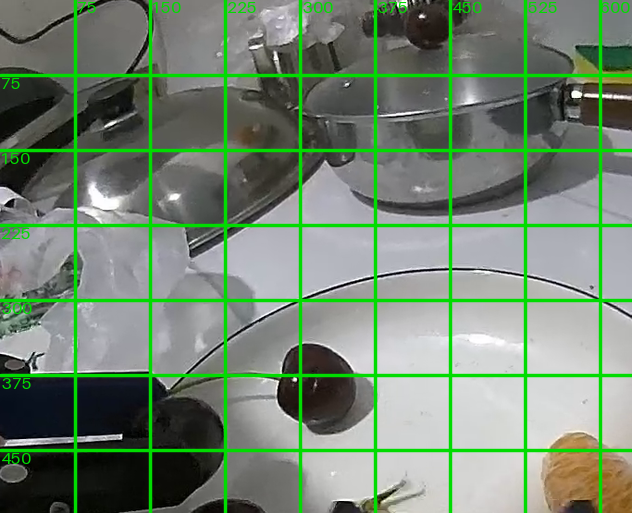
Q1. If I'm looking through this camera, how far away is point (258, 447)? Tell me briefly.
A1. I'd say 194 millimeters.

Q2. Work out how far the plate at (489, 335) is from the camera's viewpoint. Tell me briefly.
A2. Roughly 196 millimeters from the viewpoint.

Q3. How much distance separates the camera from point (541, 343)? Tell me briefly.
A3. 184 millimeters, roughly.

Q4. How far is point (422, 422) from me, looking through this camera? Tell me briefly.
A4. It's about 184 millimeters away.

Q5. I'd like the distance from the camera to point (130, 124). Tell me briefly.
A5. About 445 millimeters from the camera.

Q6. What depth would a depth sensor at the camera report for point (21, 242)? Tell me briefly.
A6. About 338 millimeters.

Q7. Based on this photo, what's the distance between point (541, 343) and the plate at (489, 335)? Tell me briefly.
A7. approx 20 millimeters

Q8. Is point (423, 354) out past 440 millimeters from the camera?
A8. No

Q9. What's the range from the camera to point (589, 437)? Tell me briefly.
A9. Maybe 142 millimeters.

